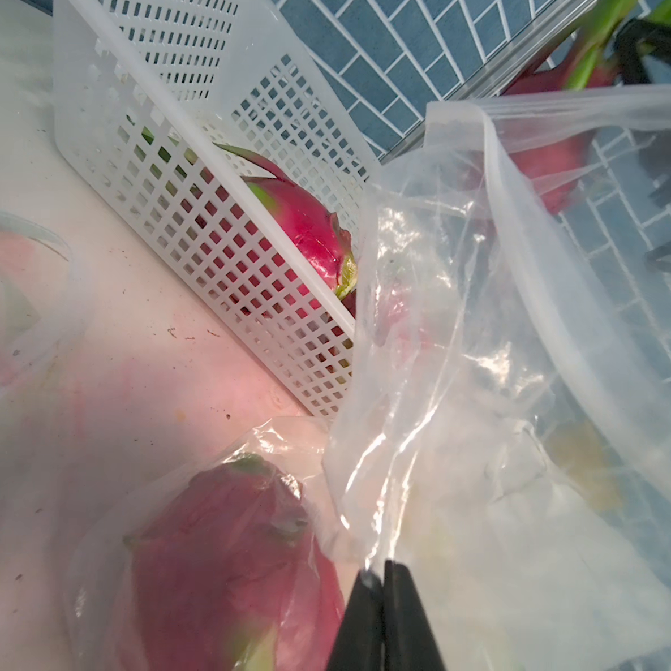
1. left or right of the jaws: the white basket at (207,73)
For alignment with the white basket at (207,73), the direction of travel is left.
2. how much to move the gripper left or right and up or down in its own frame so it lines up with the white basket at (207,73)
Aligning the claw with the white basket at (207,73) in the end effector's frame takes 155 mm left and 146 mm up.
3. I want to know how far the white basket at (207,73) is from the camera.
From the viewpoint of this photo, the white basket at (207,73) is 338 mm away.
